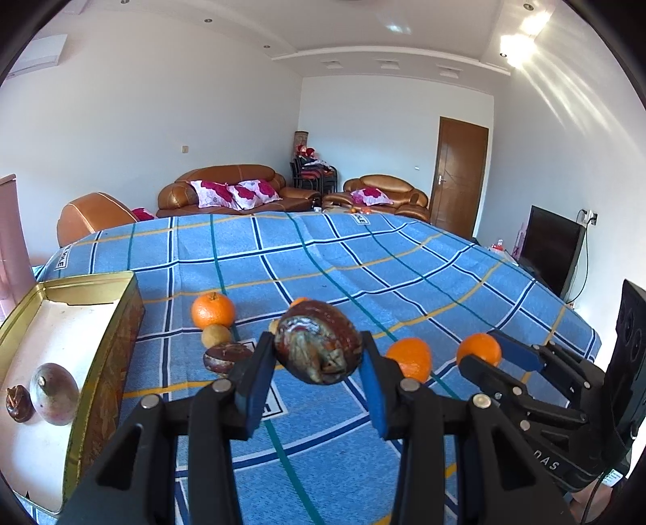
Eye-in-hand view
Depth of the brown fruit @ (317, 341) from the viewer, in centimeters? 9.6
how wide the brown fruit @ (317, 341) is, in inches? 1.5
